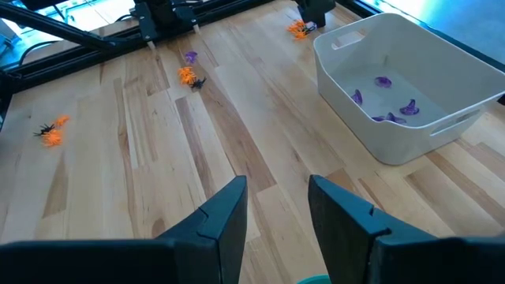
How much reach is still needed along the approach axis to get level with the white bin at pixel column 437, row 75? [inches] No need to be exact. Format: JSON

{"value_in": 10}

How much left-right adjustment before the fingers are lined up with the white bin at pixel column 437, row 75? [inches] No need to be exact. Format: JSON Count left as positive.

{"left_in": -9}

